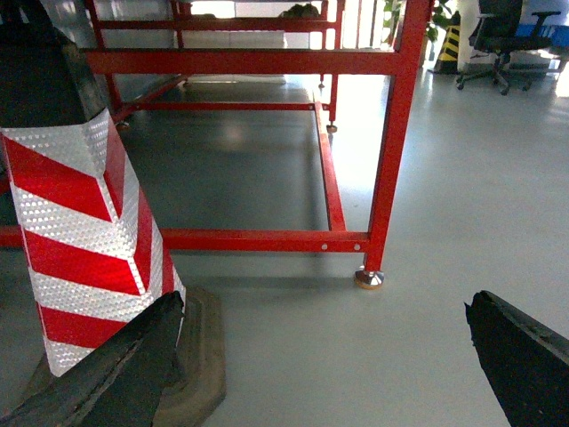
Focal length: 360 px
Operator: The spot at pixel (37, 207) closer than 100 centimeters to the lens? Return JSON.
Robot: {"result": true}
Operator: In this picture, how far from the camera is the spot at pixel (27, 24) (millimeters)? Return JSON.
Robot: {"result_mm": 405}
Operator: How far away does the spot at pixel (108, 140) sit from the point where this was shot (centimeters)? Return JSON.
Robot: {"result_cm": 50.8}
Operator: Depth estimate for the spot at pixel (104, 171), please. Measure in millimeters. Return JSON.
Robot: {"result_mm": 481}
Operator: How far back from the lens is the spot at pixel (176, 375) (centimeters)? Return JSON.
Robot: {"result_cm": 64.6}
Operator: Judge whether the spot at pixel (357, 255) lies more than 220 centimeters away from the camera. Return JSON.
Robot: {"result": false}
